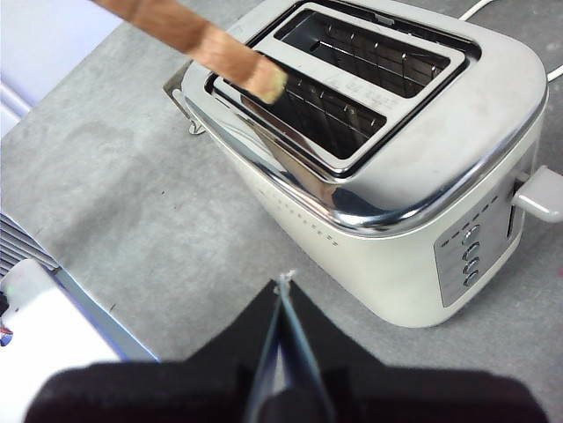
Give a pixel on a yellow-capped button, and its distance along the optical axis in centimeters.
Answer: I can't see the yellow-capped button here.
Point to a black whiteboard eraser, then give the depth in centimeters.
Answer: I'd need a view that shows the black whiteboard eraser, and this one doesn't.
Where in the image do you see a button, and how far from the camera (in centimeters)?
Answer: 540,193, 22 cm
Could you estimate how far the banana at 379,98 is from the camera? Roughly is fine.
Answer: I can't answer that: there isn't a banana in the photo.
